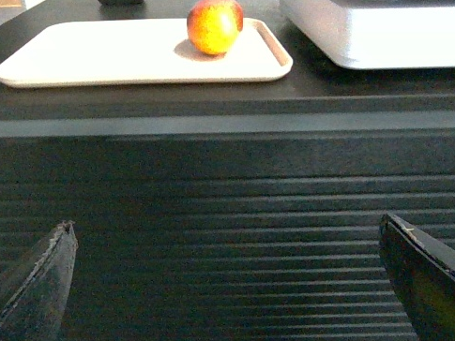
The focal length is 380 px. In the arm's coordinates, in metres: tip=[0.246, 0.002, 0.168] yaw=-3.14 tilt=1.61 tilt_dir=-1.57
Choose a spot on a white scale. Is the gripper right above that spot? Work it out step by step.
White scale: pixel (390, 13)
Going straight down, the gripper lands: below the image
Error right in the image ≈ 0.163 m
Error up in the image ≈ 0.257 m
Image right, in the arm's axes = (cos(yaw), sin(yaw)) = (cos(-3.14), sin(-3.14)) = (-1.000, -0.002)
Image up, in the arm's axes = (-sin(yaw), cos(yaw)) = (0.002, -1.000)
Move = error right × image right + error up × image up = 0.163 × (-1.000, -0.002) + 0.257 × (0.002, -1.000) = (-0.162, -0.257) m
Goal = tip + move = (0.246, 0.002) + (-0.162, -0.257) = (0.084, -0.255) m
Length of the move = √((-0.162)² + (-0.257)²) = 0.304 m
Lined up (within 0.02 m)? 0.304 ≥ 0.02, so no
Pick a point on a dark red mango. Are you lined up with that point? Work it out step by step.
Dark red mango: pixel (214, 24)
Going straight down, the gripper lands: below the image
Error right in the image ≈ 0.017 m
Error up in the image ≈ 0.335 m
Image right, in the arm's axes = (cos(yaw), sin(yaw)) = (cos(-3.14), sin(-3.14)) = (-1.000, -0.002)
Image up, in the arm's axes = (-sin(yaw), cos(yaw)) = (0.002, -1.000)
Move = error right × image right + error up × image up = 0.017 × (-1.000, -0.002) + 0.335 × (0.002, -1.000) = (-0.016, -0.335) m
Goal = tip + move = (0.246, 0.002) + (-0.016, -0.335) = (0.230, -0.333) m
Length of the move = √((-0.016)² + (-0.335)²) = 0.335 m
Lined up (within 0.02 m)? 0.335 ≥ 0.02, so no
